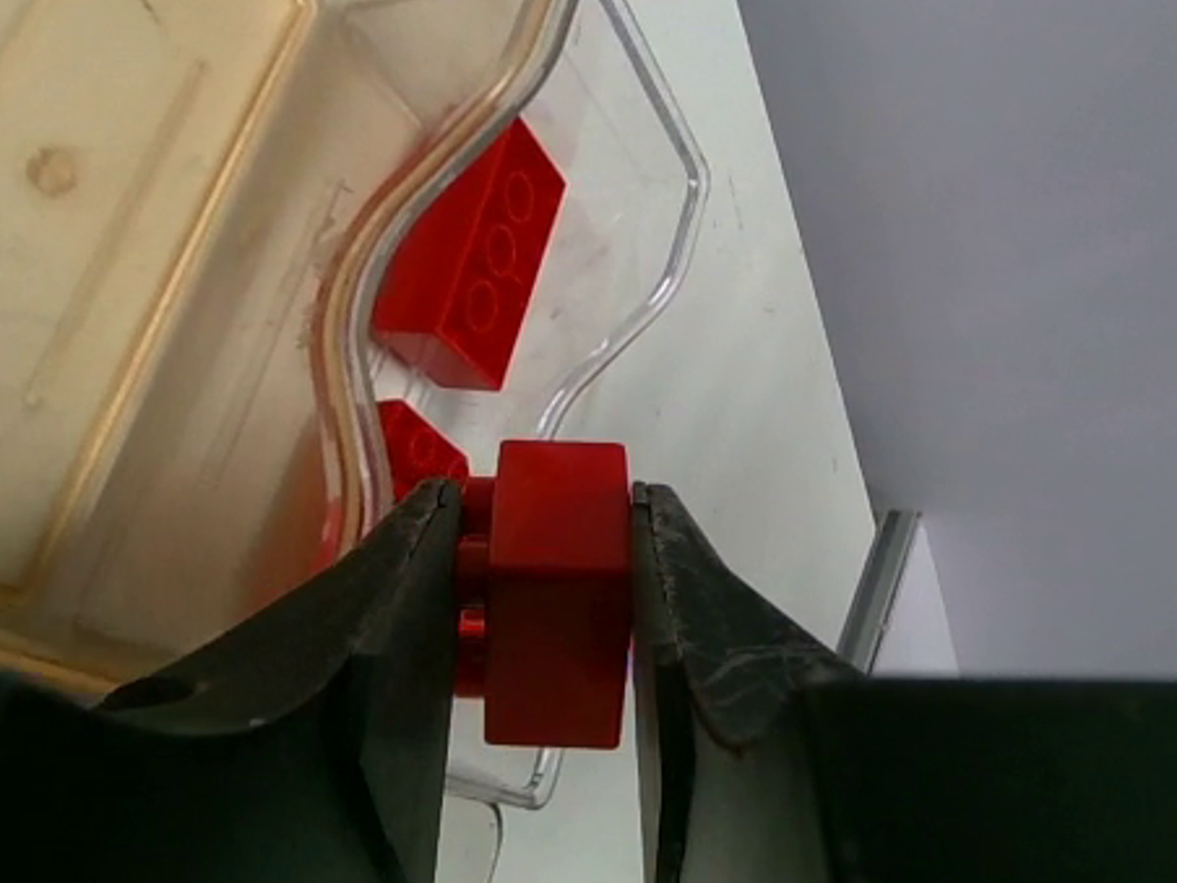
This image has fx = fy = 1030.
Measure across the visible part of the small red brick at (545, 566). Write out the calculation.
True size ≈ 4.2 cm
Opposite edges: (542, 745), (548, 441)
Size in the image = √((548 − 542)² + (745 − 441)²) = 304 px
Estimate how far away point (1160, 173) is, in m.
0.47
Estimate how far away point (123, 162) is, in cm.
19.5
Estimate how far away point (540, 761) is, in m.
0.21
